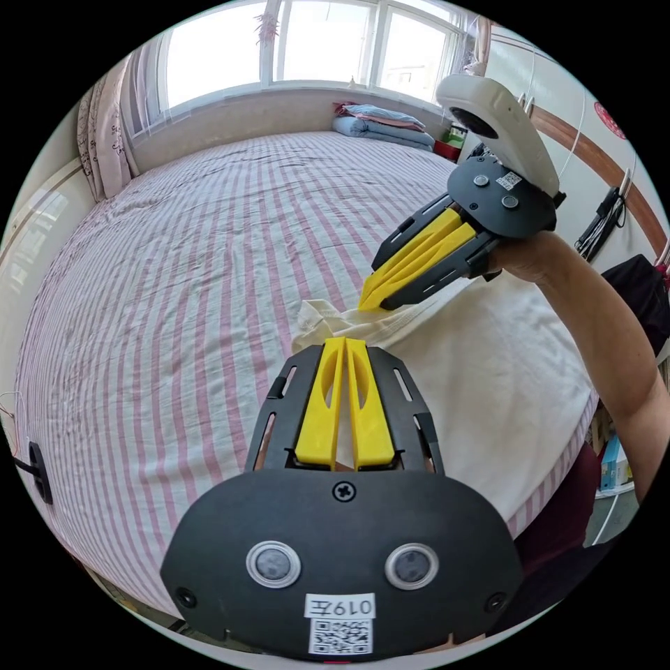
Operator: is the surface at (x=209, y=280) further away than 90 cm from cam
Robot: no
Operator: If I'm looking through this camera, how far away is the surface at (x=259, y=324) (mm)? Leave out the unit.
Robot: 382
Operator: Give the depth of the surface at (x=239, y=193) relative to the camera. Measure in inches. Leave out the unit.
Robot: 25.8
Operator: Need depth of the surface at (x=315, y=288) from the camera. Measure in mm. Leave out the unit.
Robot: 425
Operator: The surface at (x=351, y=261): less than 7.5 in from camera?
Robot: no
